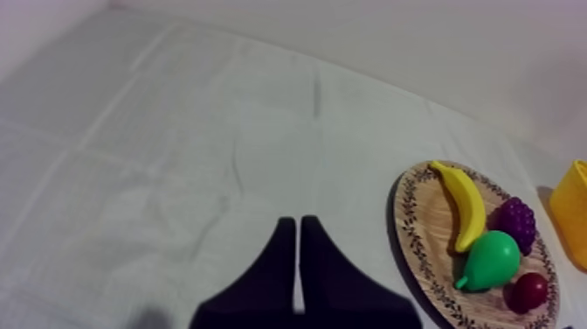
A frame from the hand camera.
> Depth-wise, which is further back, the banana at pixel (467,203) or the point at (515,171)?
point at (515,171)
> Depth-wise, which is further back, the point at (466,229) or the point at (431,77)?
point at (431,77)
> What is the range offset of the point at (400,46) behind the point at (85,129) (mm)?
252
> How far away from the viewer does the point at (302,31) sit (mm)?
624
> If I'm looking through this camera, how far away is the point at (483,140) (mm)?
628
